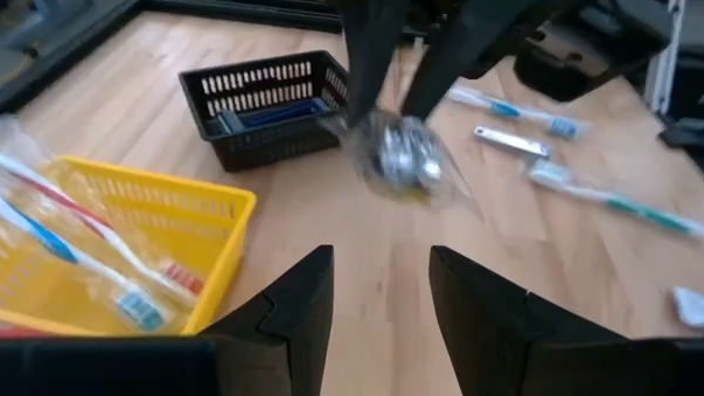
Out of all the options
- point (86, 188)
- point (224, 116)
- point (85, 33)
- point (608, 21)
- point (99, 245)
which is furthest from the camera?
point (85, 33)

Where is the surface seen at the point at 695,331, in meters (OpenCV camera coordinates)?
(0.253, 0.098, 0.277)

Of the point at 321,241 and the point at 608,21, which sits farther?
the point at 321,241

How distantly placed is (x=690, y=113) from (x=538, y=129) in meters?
0.347

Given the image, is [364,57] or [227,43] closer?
[364,57]

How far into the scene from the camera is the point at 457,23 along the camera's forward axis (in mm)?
135

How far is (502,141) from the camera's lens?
403 millimetres

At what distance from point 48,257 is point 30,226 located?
0.022 m

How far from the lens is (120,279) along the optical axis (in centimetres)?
23.4

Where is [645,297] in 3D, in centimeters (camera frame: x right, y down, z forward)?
(22.9, 7.8, 29.3)

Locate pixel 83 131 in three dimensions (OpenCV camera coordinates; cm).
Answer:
(-26.5, -6.6, 36.8)

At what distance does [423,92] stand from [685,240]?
35.3 cm

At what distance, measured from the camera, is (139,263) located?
0.244 metres

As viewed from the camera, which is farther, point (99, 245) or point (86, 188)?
point (86, 188)

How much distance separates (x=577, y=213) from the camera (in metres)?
0.350

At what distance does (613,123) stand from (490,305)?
505 mm

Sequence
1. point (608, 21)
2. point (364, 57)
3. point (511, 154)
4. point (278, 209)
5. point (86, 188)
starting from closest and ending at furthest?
point (364, 57) → point (608, 21) → point (86, 188) → point (278, 209) → point (511, 154)

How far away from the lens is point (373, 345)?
24.9 centimetres

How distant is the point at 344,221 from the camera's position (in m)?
0.319

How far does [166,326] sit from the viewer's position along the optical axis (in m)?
0.231

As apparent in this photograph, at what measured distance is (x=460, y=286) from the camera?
8.2 centimetres

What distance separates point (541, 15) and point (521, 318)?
12.4cm

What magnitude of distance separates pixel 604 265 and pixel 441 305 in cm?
28.6
